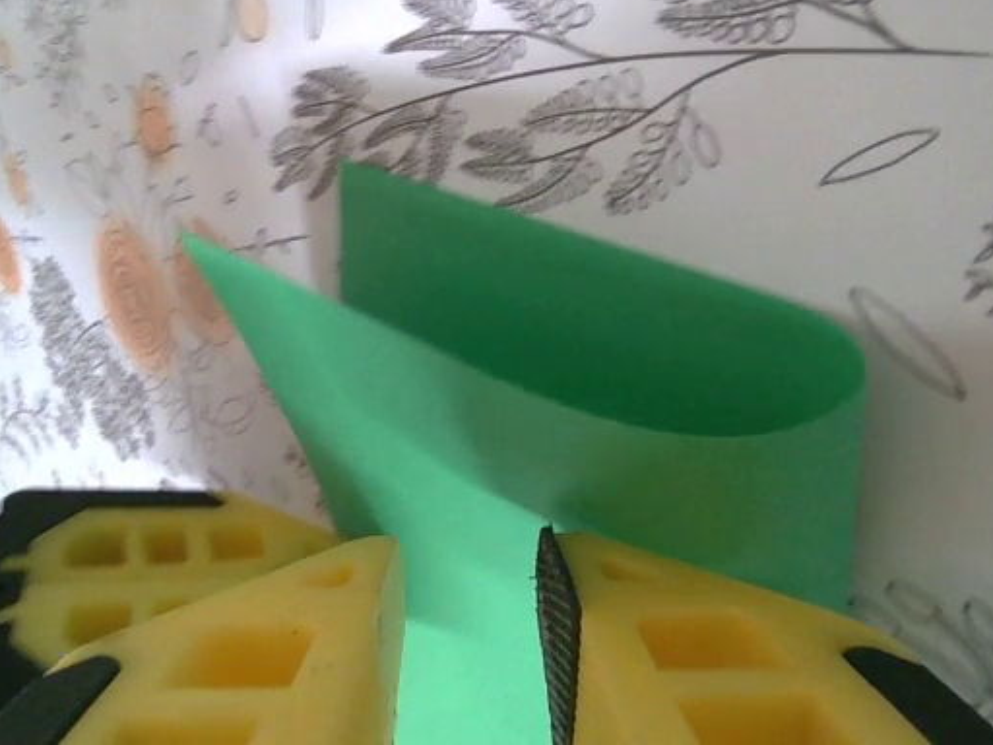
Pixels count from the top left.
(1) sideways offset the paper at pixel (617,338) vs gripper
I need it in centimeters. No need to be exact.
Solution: Right by 2cm.
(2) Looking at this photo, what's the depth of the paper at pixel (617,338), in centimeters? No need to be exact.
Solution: 10cm.
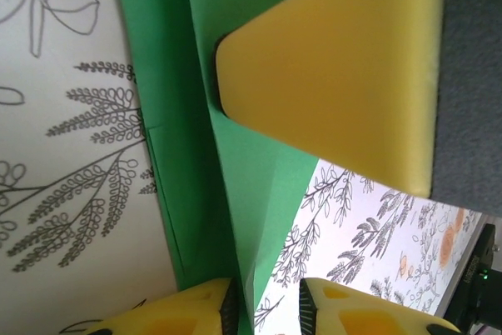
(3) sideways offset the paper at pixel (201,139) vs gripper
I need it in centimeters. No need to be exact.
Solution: Left by 2cm.
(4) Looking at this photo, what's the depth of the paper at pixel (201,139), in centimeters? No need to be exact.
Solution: 8cm.
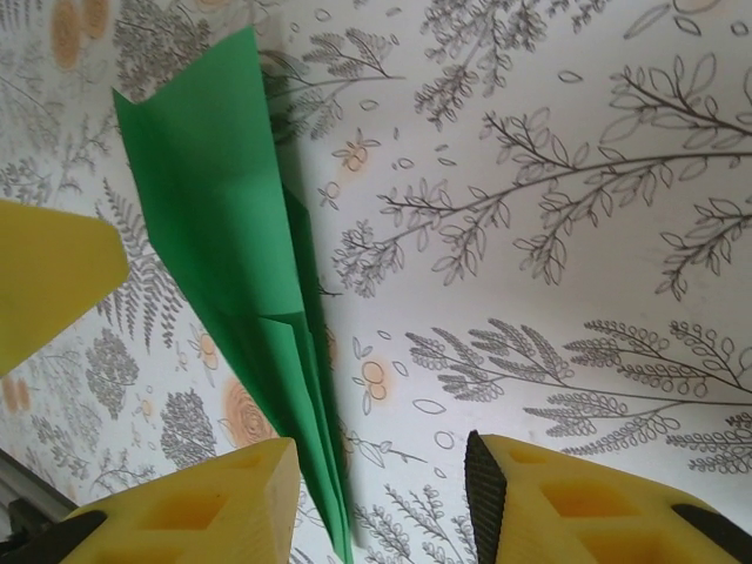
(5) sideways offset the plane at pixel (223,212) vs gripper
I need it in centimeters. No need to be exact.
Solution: Left by 6cm.
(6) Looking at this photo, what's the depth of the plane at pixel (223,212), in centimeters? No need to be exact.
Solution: 18cm.
